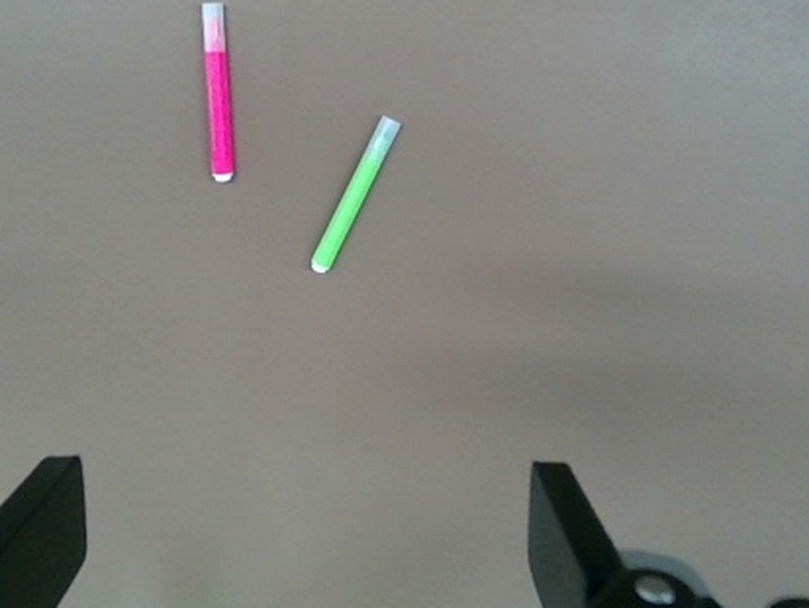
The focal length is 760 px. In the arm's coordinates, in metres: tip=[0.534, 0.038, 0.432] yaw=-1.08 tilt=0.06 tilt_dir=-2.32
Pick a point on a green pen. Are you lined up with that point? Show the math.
Green pen: at (367, 171)
Where the gripper would land: (335, 186)
Error right in the image ≈ 0.024 m
Error up in the image ≈ 0.012 m
Image right, in the arm's axes = (cos(yaw), sin(yaw)) = (cos(-1.08), sin(-1.08)) = (0.471, -0.882)
Image up, in the arm's axes = (-sin(yaw), cos(yaw)) = (0.882, 0.471)
Move = error right · image right + error up · image up = 0.024 · (0.471, -0.882) + 0.012 · (0.882, 0.471) = (0.022, -0.016) m
New position = tip + move = (0.534, 0.038) + (0.022, -0.016) = (0.556, 0.022) m
Distance to move = √(0.022² + (-0.016)²) = 0.027 m
Lined up (within 0.02 m)? 0.027 ≥ 0.02, so no
